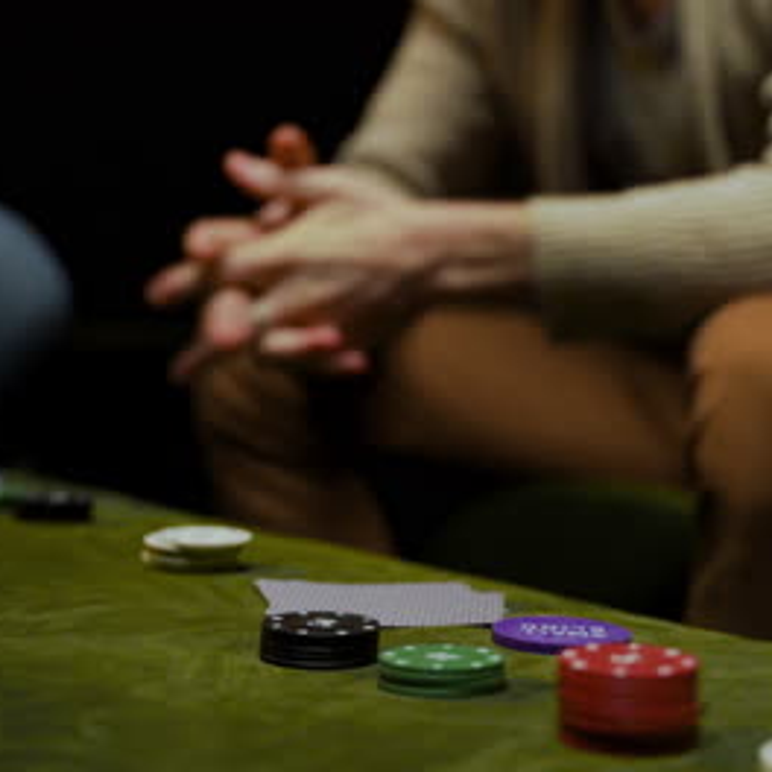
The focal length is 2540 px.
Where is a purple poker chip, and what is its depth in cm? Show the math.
Position in the image: (554, 633)
Endpoints: (492, 636), (633, 636)
Size in pixels = 633 − 492 = 141 px
Actual size ≈ 4.8 cm
Depth = focal length × actual size ÷ size in pixels = 2540 × 4.8 ÷ 141 = 86.5 cm
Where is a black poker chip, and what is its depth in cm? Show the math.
Position in the image: (320, 641)
Endpoints: (258, 641), (378, 638)
Size in pixels = √((378 − 258)² + (641 − 638)²) = 120 px
Actual size ≈ 3.9 cm
Depth = focal length × actual size ÷ size in pixels = 2540 × 3.9 ÷ 120 = 82.5 cm
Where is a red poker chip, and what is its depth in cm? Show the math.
Position in the image: (630, 697)
Endpoints: (559, 691), (697, 703)
Size in pixels = √((697 − 559)² + (703 − 691)²) = 139 px
Actual size ≈ 4.0 cm
Depth = focal length × actual size ÷ size in pixels = 2540 × 4.0 ÷ 139 = 73.1 cm
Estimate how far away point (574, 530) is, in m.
1.44
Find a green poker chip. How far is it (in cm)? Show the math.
Position in the image: (443, 671)
Endpoints: (378, 671), (504, 671)
Size in pixels = 504 − 378 = 126 px
Actual size ≈ 4.0 cm
Depth = focal length × actual size ÷ size in pixels = 2540 × 4.0 ÷ 126 = 80.6 cm
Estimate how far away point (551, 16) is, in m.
1.59
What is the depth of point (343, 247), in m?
1.42
